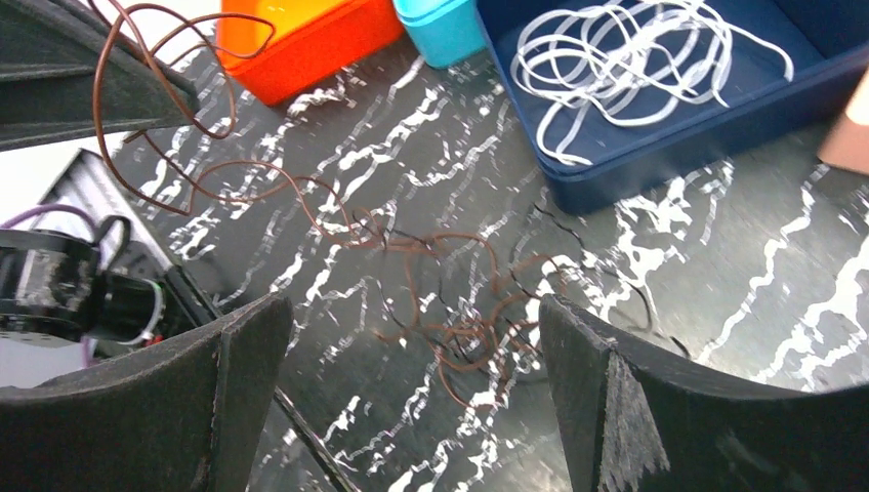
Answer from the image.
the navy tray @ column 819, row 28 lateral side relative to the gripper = right
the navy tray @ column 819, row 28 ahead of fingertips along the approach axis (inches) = 7.4
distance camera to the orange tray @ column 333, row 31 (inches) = 16.3
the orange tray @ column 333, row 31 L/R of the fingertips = left
